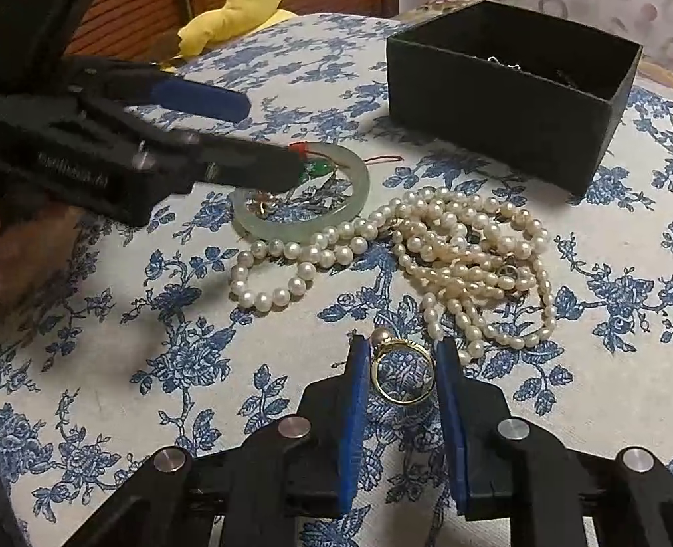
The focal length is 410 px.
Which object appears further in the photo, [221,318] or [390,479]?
[221,318]

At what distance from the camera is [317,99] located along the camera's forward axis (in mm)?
275

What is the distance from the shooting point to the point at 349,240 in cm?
18.0

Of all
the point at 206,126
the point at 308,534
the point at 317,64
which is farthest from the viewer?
the point at 317,64

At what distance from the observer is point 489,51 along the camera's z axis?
26.6 centimetres

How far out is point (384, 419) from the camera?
5.16 inches

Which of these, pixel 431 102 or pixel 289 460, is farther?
pixel 431 102

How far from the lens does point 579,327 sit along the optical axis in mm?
137

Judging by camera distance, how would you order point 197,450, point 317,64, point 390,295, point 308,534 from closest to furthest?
point 308,534 < point 197,450 < point 390,295 < point 317,64

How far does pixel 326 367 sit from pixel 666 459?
0.426 ft

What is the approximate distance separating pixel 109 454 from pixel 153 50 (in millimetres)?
634

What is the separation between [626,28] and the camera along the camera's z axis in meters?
1.312

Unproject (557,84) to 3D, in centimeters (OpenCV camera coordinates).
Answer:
(9.6, -8.5, 14.9)

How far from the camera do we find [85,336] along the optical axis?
0.171m

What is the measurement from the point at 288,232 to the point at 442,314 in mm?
80

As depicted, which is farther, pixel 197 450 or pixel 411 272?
pixel 411 272

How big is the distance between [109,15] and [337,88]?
72.3 centimetres

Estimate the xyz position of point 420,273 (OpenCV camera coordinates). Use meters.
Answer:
(0.033, 0.000, 0.162)

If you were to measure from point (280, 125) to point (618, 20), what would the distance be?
2.025 metres

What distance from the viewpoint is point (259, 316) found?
0.165 metres

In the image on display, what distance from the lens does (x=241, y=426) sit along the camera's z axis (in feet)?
0.447

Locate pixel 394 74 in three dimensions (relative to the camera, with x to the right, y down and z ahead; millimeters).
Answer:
(30, -113, 212)

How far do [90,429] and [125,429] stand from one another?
2.0 cm
